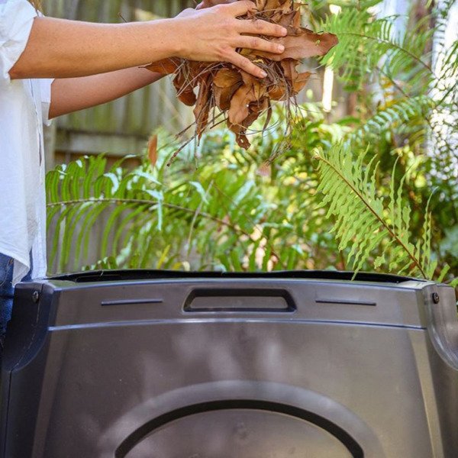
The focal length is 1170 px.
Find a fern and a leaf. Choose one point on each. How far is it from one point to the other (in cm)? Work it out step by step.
Fern: at (372, 216), depth ≈ 213.3 cm
Leaf: at (301, 46), depth ≈ 197.4 cm
Gap in the image plane ≈ 31.7 cm
Depth gap = 213.3 - 197.4 = 15.9 cm
Total distance = sqrt(gap in the image plane^2 + depth gap^2) = sqrt(31.7^2 + 15.9^2) = 35.5 cm
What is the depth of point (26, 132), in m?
1.995
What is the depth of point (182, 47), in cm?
187.2
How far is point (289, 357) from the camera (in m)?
1.695
